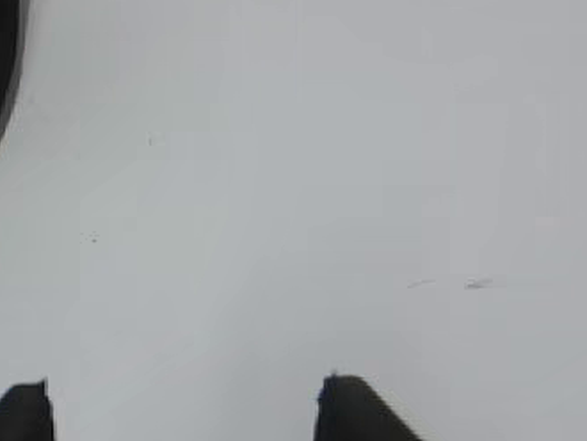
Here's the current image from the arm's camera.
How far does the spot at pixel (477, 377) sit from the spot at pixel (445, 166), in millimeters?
105 mm
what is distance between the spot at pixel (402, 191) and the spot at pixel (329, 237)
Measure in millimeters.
42 mm
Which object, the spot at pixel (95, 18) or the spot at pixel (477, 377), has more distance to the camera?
The spot at pixel (95, 18)
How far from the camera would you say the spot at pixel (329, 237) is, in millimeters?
385 mm
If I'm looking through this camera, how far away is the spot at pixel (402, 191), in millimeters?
402 mm
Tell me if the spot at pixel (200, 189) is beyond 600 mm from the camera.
No
